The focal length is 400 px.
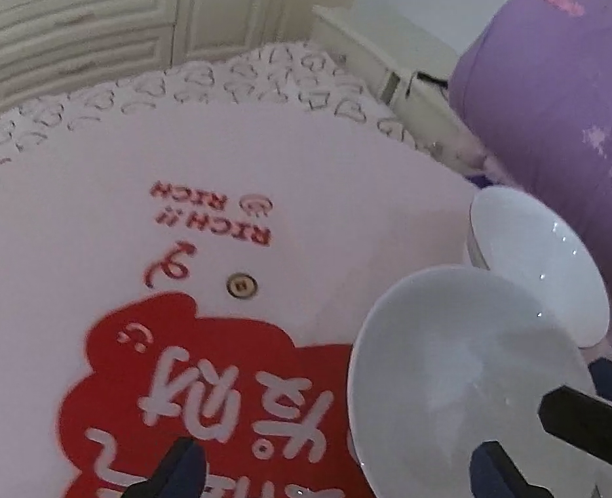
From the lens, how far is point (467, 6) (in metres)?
1.306

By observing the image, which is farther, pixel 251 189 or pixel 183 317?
pixel 251 189

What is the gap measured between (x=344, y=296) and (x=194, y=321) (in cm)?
8.6

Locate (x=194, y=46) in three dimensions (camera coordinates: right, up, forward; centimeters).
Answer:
(-44.5, 82.5, 150.0)

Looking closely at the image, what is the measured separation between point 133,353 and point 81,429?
0.048 meters

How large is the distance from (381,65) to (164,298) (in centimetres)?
117.6

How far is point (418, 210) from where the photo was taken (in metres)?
0.299

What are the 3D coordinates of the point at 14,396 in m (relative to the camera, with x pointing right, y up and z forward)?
(-0.153, -0.067, 0.169)

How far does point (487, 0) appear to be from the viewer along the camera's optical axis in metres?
1.222

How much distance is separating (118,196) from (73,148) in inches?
2.82

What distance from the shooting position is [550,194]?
0.408 metres

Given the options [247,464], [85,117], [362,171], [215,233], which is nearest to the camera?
[247,464]

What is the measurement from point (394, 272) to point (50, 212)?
0.748 ft

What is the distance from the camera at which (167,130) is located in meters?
0.302

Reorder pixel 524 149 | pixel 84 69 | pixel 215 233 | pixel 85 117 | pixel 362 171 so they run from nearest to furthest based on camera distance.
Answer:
pixel 215 233 → pixel 362 171 → pixel 524 149 → pixel 85 117 → pixel 84 69

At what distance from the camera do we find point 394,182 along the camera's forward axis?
312 millimetres

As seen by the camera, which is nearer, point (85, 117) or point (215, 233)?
point (215, 233)

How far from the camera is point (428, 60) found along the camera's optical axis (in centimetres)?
121.7

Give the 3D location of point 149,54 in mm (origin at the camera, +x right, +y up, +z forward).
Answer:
(-599, 778, 1421)

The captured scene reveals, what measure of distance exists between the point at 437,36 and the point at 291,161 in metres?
1.479

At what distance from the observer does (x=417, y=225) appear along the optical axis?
0.290 metres

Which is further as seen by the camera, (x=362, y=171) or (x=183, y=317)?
(x=362, y=171)

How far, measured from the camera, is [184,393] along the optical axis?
0.623 ft
